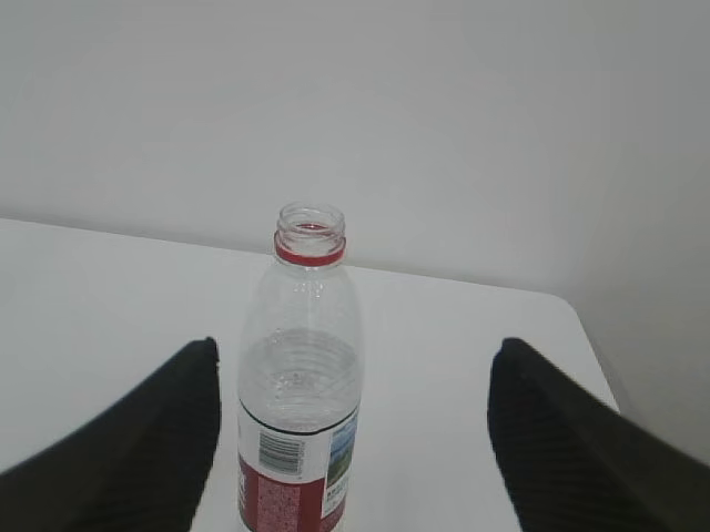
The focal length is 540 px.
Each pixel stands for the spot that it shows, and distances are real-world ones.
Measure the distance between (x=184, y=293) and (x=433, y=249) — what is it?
0.267 meters

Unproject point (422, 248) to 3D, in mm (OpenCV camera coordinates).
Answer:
(72, 3, 606)

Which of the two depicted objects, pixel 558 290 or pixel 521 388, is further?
pixel 558 290

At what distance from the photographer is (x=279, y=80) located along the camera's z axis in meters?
0.523

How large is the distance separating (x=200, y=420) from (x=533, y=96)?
481 mm

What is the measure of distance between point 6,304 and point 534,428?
0.525 meters

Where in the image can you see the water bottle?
(300,389)

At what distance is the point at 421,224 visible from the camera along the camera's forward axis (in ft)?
1.938

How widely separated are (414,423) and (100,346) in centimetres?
26.8

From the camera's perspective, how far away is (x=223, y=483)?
1.187ft

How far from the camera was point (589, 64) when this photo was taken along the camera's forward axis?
0.487 m

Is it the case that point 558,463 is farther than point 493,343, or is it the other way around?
point 493,343

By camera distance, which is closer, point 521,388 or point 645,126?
point 521,388

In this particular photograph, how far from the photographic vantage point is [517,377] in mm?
103

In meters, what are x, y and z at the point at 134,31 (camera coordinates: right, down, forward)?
(-0.207, -0.200, 0.511)

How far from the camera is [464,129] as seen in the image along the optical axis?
53.2 centimetres

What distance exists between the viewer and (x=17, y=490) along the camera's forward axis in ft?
0.222

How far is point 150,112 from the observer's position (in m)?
0.551
